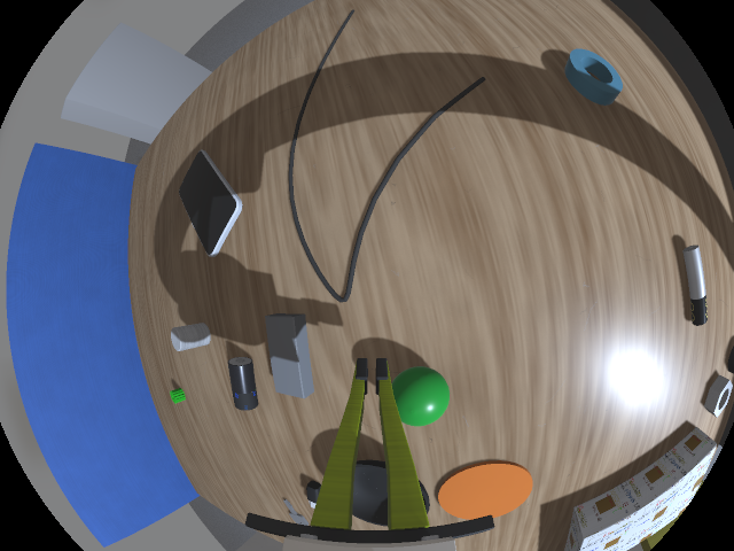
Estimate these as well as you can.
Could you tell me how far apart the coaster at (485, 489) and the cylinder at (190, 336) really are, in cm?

32.8 centimetres.

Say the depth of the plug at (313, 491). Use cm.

18.4 centimetres.

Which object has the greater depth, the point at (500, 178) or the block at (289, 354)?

The block at (289, 354).

